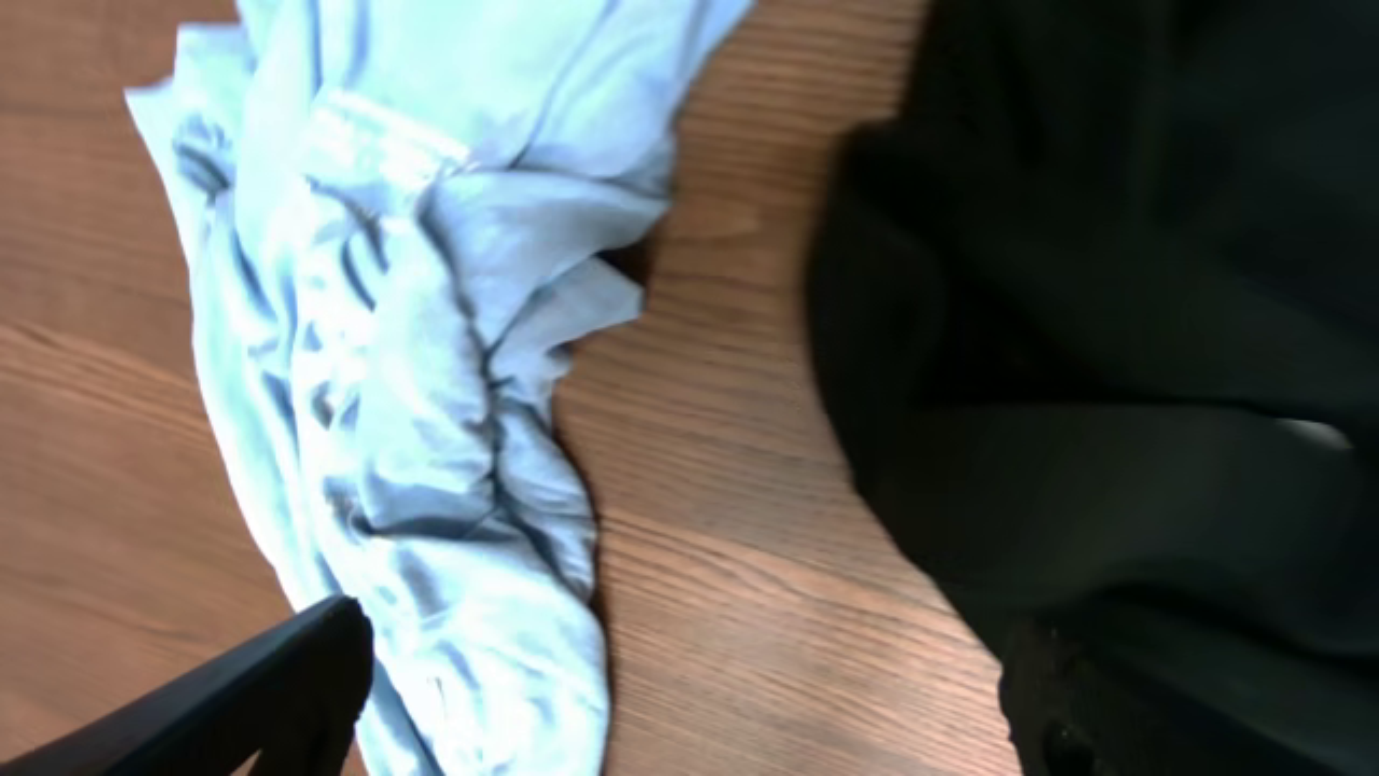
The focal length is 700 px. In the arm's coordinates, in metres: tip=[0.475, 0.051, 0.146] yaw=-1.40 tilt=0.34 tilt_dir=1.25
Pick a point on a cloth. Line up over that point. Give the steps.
Cloth: at (414, 149)
Going straight down, the gripper lands at: (822, 368)
Gap right in the picture ≈ -0.136 m
Gap up in the picture ≈ 0.066 m
Picture right, in the arm's axes = (cos(yaw), sin(yaw)) = (cos(-1.40), sin(-1.40)) = (0.170, -0.985)
Picture up, in the arm's axes = (-sin(yaw), cos(yaw)) = (0.985, 0.170)
Move = gap right × picture right + gap up × picture up = -0.136 × (0.170, -0.985) + 0.066 × (0.985, 0.170) = (0.042, 0.145) m
New position = tip + move = (0.475, 0.051) + (0.042, 0.145) = (0.517, 0.196) m
Length of the move = √(0.042² + 0.145²) = 0.151 m
Lined up to begin with (within 0.02 m)? 0.151 ≥ 0.02, so no
